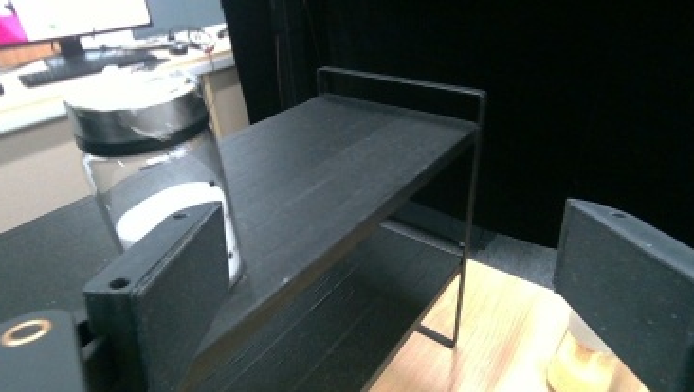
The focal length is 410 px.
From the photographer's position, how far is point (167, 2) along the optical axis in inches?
73.87

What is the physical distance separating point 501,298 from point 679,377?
0.692m

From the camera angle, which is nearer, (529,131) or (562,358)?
(562,358)

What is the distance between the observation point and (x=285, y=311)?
43.7cm

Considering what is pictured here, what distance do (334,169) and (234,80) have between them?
1608mm

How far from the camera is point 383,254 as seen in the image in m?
0.516

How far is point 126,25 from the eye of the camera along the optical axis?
5.423 ft

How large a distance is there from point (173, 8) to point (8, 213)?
1.140m

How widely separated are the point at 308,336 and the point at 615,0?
977mm

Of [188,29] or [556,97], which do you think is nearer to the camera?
[556,97]

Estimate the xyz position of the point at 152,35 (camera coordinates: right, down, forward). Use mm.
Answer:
(-890, -738, 1878)

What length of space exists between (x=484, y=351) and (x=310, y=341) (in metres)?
0.338

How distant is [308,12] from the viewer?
1.391m

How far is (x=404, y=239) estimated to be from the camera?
0.541m

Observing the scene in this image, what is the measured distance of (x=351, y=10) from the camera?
4.157 feet

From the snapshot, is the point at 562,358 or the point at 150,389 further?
the point at 562,358

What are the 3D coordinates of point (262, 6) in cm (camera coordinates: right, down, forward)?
(-29.8, -66.9, 145.1)

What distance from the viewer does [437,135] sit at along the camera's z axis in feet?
1.261

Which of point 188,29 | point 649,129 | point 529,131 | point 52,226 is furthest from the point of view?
point 188,29

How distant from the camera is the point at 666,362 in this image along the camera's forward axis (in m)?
0.071

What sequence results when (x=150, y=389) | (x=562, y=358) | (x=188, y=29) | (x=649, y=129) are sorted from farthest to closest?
(x=188, y=29)
(x=649, y=129)
(x=562, y=358)
(x=150, y=389)

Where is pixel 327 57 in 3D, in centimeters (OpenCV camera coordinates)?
(-6.7, -46.4, 138.2)

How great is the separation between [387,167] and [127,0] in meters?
1.746
